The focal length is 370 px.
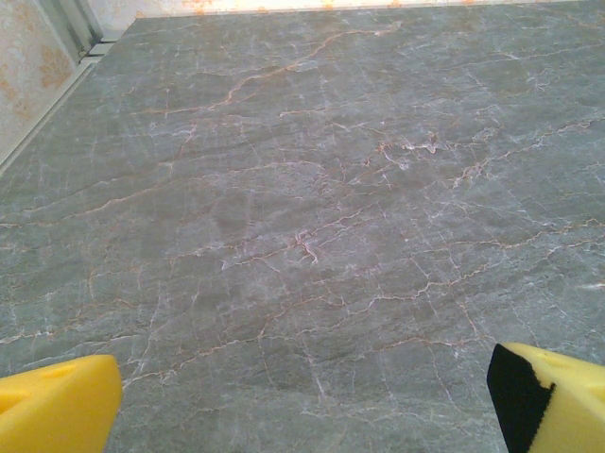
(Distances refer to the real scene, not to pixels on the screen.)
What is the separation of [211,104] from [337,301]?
19.7 cm

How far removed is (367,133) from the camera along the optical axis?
0.839ft

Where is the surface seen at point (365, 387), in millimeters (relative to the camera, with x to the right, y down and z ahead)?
(28, 67, 154)

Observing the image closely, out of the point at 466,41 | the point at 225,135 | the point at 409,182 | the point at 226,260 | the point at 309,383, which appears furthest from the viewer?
the point at 466,41

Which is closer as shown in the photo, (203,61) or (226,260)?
(226,260)

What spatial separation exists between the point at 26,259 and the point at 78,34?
0.334 m

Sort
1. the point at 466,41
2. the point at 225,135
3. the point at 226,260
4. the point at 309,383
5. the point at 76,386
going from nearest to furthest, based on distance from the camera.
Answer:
the point at 76,386 < the point at 309,383 < the point at 226,260 < the point at 225,135 < the point at 466,41

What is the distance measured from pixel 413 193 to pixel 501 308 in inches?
3.10

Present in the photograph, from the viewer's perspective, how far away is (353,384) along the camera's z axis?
156mm

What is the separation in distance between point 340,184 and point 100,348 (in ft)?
0.510

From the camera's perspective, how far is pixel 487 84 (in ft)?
0.916

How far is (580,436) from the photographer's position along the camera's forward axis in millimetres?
66

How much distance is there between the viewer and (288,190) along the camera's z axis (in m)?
0.228

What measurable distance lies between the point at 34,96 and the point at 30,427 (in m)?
0.436

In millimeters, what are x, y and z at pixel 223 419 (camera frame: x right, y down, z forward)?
(-30, 79, 151)

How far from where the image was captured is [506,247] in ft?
0.623

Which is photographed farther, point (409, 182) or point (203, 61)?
point (203, 61)

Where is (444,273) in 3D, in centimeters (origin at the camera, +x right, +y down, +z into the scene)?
(7.3, 2.3, 18.4)

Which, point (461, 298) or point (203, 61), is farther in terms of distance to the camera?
point (203, 61)

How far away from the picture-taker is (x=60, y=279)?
0.664ft

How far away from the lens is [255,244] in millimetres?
205

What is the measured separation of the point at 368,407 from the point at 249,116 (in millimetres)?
214

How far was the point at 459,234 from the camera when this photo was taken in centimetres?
19.7
